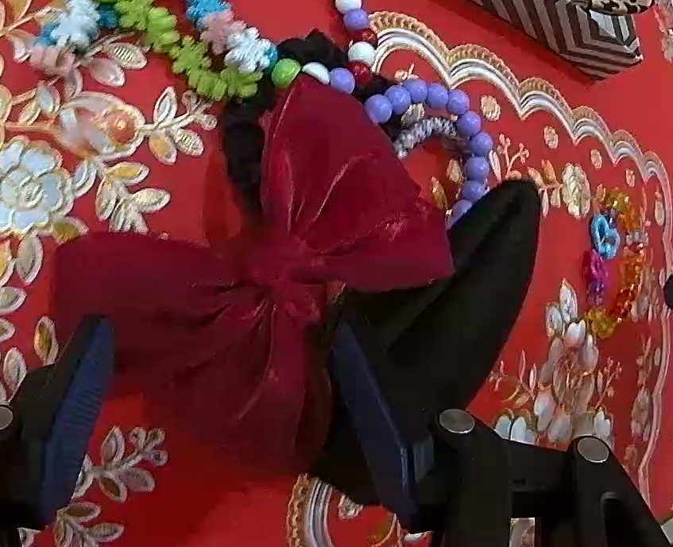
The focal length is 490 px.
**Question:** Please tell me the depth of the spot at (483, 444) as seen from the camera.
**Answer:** Its depth is about 8.0 cm.

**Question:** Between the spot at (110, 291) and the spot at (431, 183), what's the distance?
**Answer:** 12.0 cm or so.

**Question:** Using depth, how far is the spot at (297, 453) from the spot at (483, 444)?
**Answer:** I'd say 5.5 cm.

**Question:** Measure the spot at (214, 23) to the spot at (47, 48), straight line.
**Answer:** The distance is about 4.8 cm.

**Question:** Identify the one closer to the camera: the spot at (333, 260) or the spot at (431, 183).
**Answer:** The closer one is the spot at (333, 260).

